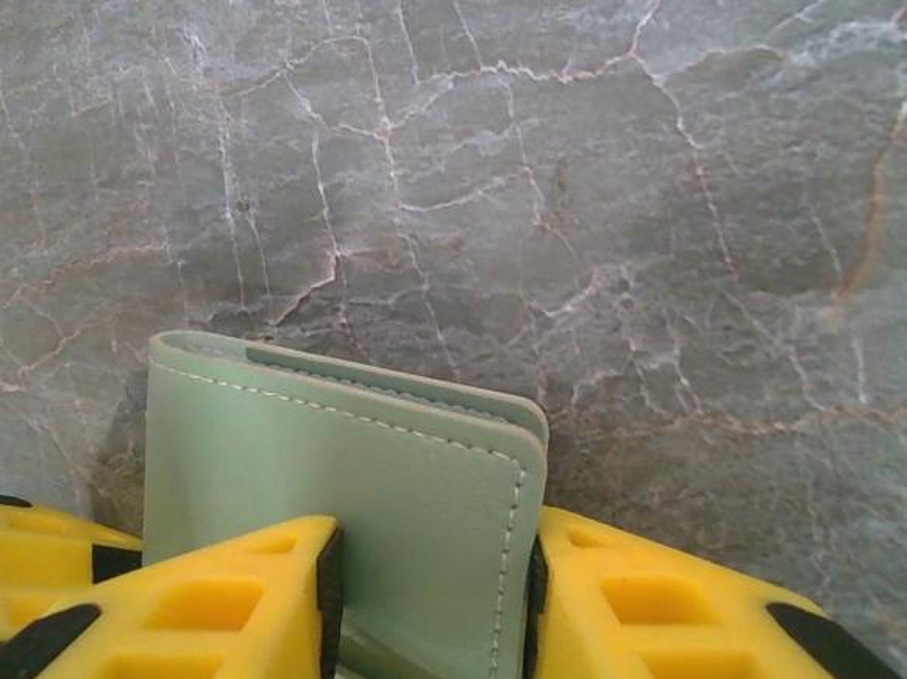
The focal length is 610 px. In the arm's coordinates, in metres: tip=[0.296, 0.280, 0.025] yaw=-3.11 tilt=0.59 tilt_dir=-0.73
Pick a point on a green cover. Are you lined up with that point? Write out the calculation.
Green cover: at (269, 436)
Spot straight below the gripper: (431, 536)
Gap right in the image ≈ -0.025 m
Gap up in the image ≈ 0.015 m
Image right, in the arm's axes = (cos(yaw), sin(yaw)) = (cos(-3.11), sin(-3.11)) = (-1.000, -0.032)
Image up, in the arm's axes = (-sin(yaw), cos(yaw)) = (0.032, -1.000)
Move = gap right × image right + gap up × image up = -0.025 × (-1.000, -0.032) + 0.015 × (0.032, -1.000) = (0.025, -0.014) m
Target = tip + move = (0.296, 0.280) + (0.025, -0.014) = (0.321, 0.266) m
Length of the move = √(0.025² + (-0.014)²) = 0.029 m
Lined up (within 0.02 m)? 0.029 ≥ 0.02, so no
